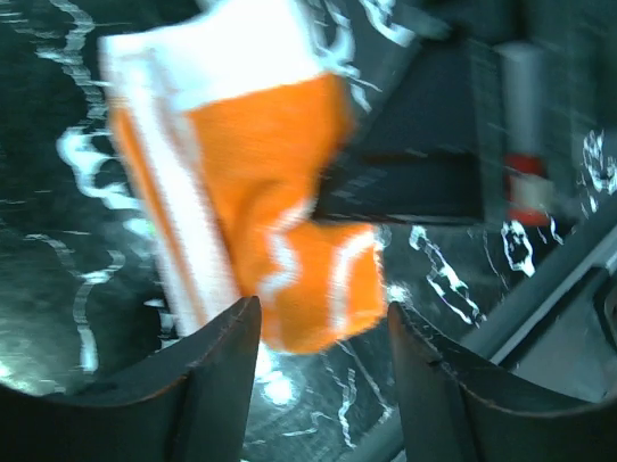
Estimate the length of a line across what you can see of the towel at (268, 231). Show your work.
Actual size ≈ 12.4 cm
Opposite edges: (196, 17), (309, 351)
Apparent size = √((309 − 196)² + (351 − 17)²) = 353 px
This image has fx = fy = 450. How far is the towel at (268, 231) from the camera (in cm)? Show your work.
Distance = focal length × actual size / apparent size = 450 × 12.4 / 353 = 15.8 cm
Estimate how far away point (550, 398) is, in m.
0.073
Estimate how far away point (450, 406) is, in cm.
8.1
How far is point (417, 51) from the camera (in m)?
0.140
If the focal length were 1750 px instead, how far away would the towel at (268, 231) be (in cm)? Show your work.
Distance = focal length × actual size / apparent size = 1750 × 12.4 / 353 = 61.5 cm
